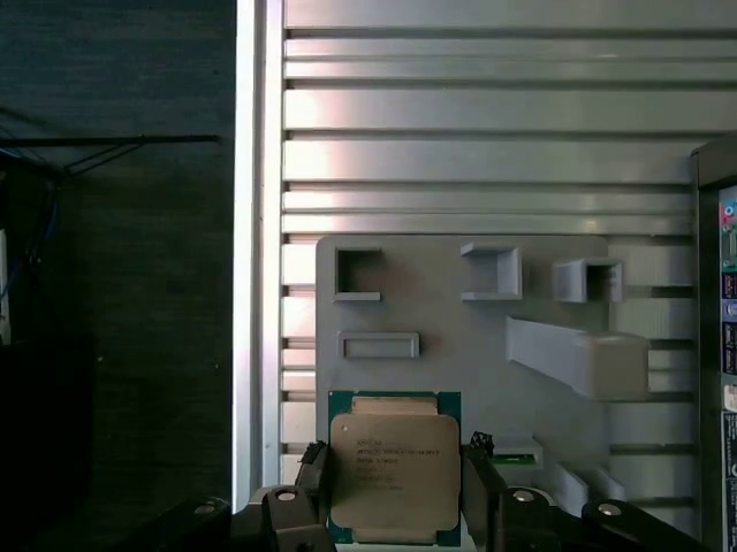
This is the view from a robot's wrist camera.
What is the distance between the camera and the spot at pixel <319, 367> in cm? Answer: 33.7
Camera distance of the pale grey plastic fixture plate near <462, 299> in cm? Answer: 32.7
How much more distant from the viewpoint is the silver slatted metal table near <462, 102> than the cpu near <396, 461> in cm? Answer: 19.4
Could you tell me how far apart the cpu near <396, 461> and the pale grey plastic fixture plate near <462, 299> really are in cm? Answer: 19.1
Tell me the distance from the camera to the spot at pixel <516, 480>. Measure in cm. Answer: 33.4
